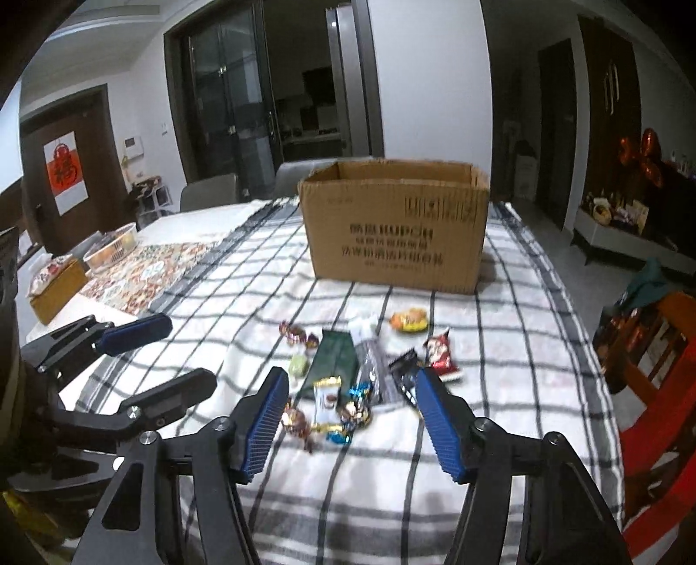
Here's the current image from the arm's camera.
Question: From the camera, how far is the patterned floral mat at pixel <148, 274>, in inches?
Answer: Its depth is about 20.7 in.

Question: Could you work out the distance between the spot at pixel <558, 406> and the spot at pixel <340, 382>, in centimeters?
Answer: roughly 22.4 cm

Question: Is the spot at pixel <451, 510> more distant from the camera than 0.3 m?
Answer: no

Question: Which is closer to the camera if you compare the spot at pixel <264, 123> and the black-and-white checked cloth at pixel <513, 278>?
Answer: The closer one is the black-and-white checked cloth at pixel <513, 278>.

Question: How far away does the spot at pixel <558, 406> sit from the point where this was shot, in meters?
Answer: It's 0.192 m away.

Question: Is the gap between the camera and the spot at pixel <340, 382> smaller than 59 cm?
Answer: yes

